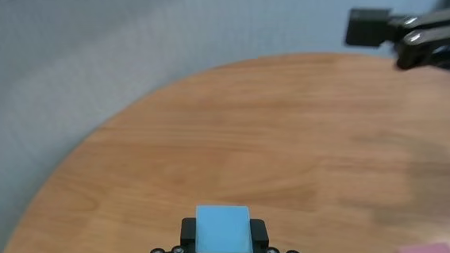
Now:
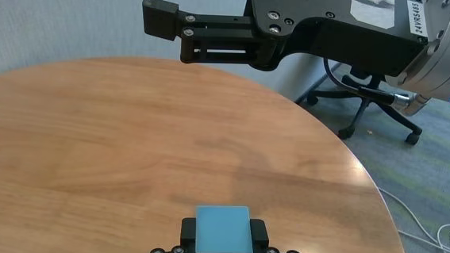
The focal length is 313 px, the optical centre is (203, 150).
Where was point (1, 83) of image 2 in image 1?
[150, 105]
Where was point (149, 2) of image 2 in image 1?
[357, 15]
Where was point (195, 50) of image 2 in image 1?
[418, 54]
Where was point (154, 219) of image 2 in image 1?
[328, 225]
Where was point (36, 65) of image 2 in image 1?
[173, 83]
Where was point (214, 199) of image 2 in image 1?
[391, 200]
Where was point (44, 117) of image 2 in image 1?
[194, 131]
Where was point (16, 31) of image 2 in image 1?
[154, 56]
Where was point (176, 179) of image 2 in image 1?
[341, 181]
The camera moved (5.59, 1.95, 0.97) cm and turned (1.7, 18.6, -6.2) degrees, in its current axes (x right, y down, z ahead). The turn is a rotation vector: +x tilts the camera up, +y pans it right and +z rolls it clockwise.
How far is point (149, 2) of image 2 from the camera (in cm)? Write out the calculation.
In image 1: (357, 15)
Lens distortion: small
Corrected for the turn = (357, 15) rotated by (-1.7, -18.6, 6.2) degrees = (255, 49)
Disparity in x = 255 - 149 = 106 px
Pixels from centre = 255 - 203 = 52 px
Depth = (focal length · move right - pixels from centre · move ahead) / disparity = (313 · 5.59 - 52 · 0.97) / 106 = (1749.67 - 50.44) / 106 = 1699.23 / 106 = 16.0 cm
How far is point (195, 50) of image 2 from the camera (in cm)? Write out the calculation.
In image 1: (418, 54)
Lens distortion: small
Corrected for the turn = (418, 54) rotated by (-1.7, -18.6, 6.2) degrees = (298, 92)
Disparity in x = 298 - 195 = 103 px
Pixels from centre = 298 - 203 = 95 px
Depth = (focal length · move right - pixels from centre · move ahead) / disparity = (313 · 5.59 - 95 · 0.97) / 103 = (1749.67 - 92.15) / 103 = 1657.52 / 103 = 16.1 cm
